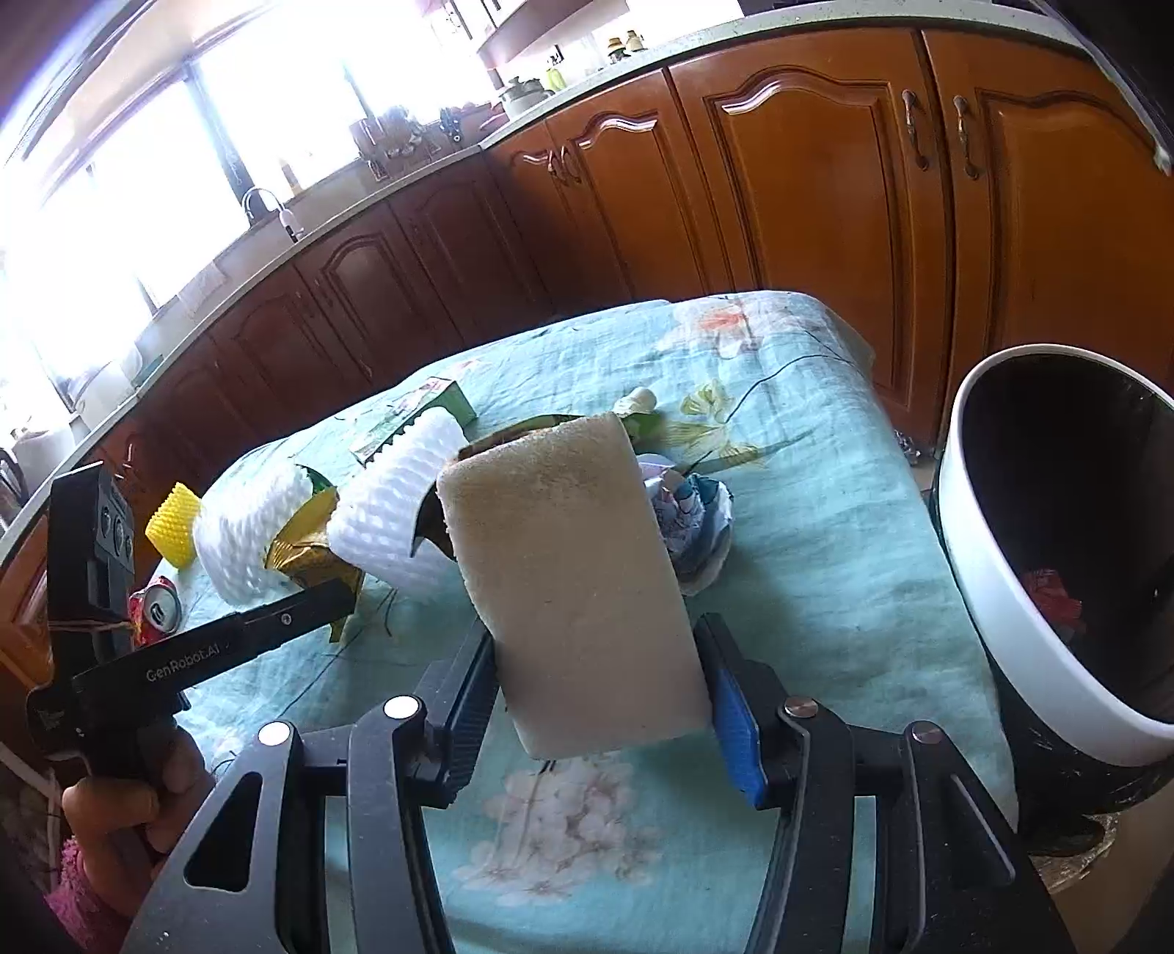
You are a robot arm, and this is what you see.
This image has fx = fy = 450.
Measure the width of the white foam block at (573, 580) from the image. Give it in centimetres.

4.3 centimetres

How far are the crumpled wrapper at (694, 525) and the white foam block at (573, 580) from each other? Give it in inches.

2.6 inches

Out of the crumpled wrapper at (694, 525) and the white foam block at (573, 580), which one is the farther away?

the crumpled wrapper

